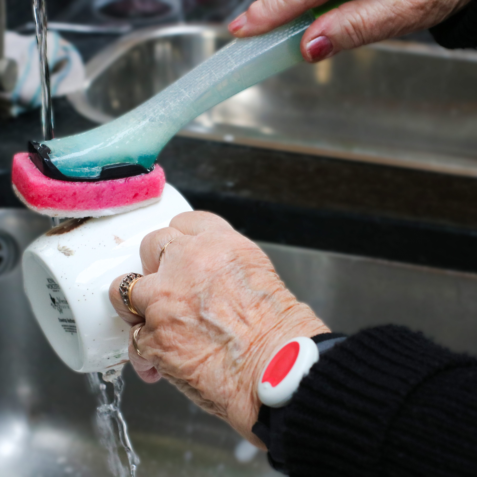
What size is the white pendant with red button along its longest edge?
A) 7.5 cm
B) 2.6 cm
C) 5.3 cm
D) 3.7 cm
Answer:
D
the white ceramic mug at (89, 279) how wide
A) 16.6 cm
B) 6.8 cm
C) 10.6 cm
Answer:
B
